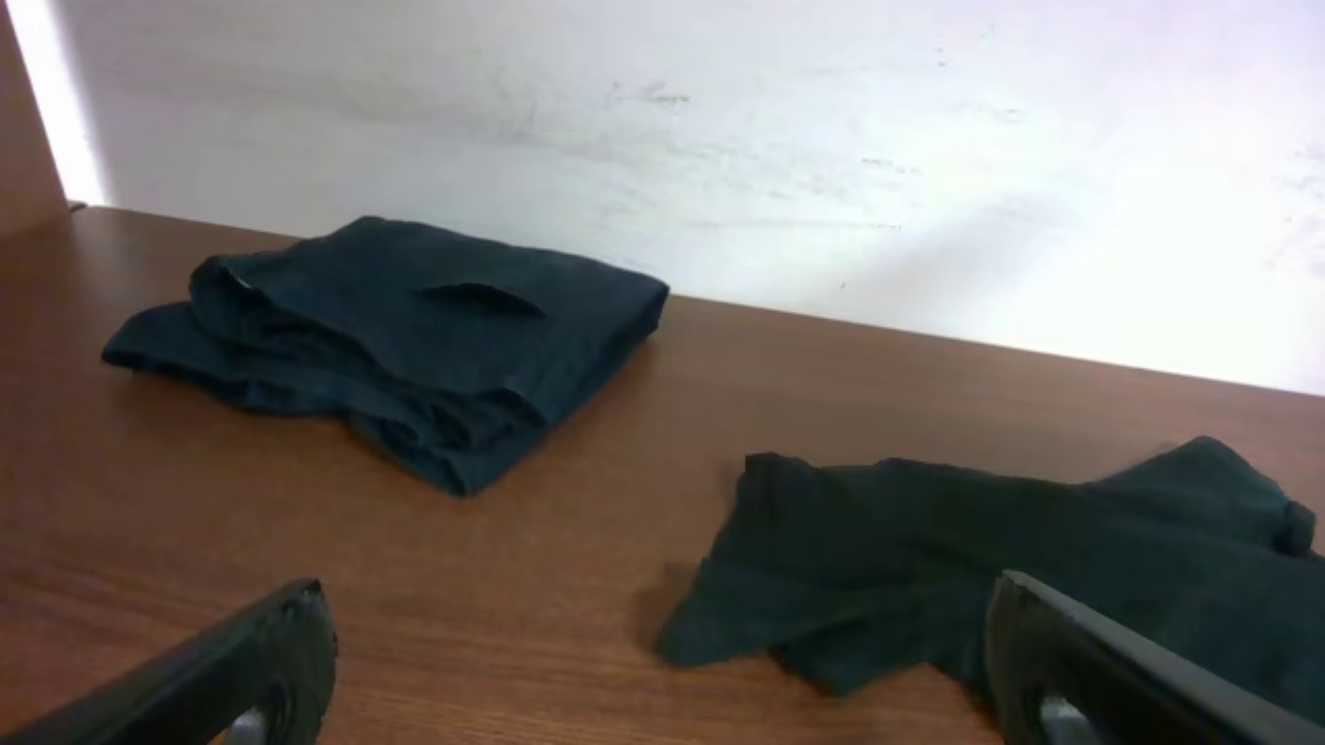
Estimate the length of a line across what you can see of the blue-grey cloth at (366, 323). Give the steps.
Physical span ~ 23.8 cm
Endpoints: (197, 267), (588, 397)
Span in the image = sqrt((588 - 197)**2 + (397 - 267)**2) = 412 px
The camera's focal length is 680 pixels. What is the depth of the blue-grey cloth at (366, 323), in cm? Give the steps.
Distance = focal length * physical span / span in the image = 680 * 23.8 / 412 = 39.3 cm
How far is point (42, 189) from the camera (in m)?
0.585
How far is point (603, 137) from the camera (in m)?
0.565
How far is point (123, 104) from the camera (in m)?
0.581
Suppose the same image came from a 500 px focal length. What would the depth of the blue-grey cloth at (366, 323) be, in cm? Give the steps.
Distance = focal length * physical span / span in the image = 500 * 23.8 / 412 = 28.9 cm
